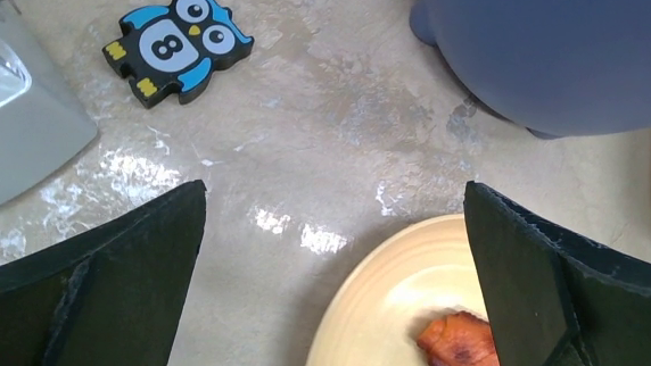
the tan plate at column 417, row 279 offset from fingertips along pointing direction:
23mm.
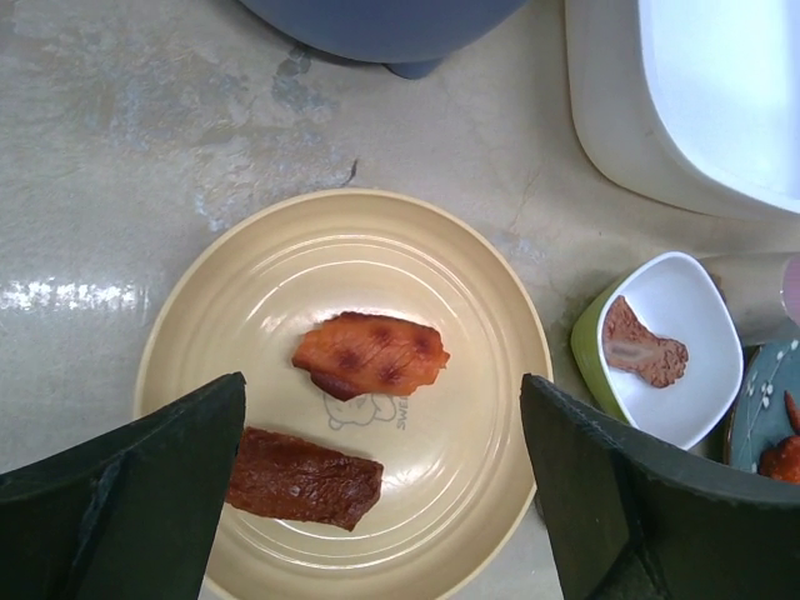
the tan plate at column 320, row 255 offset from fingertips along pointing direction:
96mm.
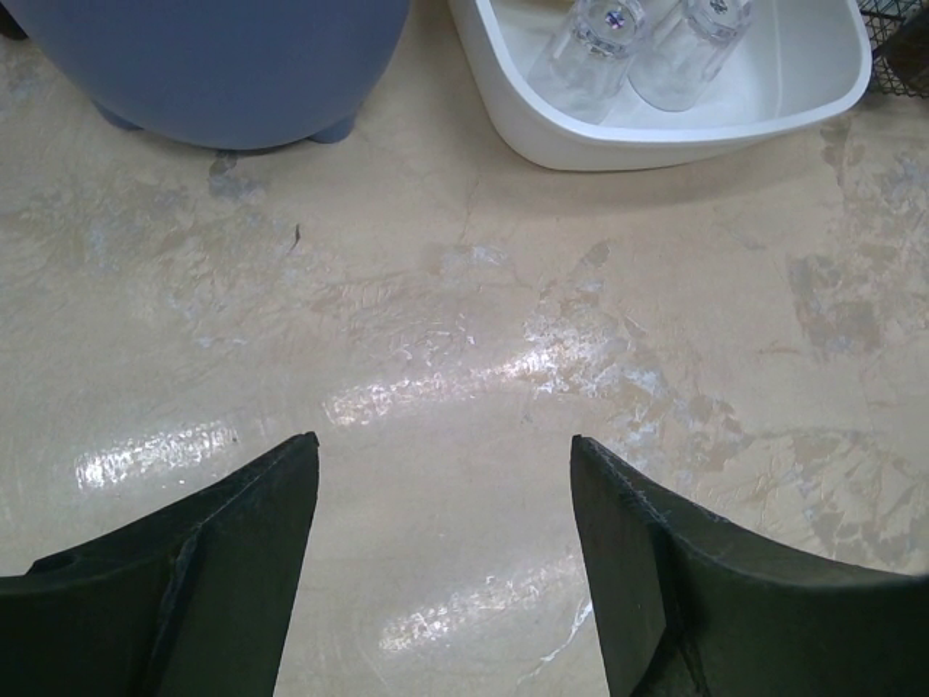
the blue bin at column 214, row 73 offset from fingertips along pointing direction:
176mm.
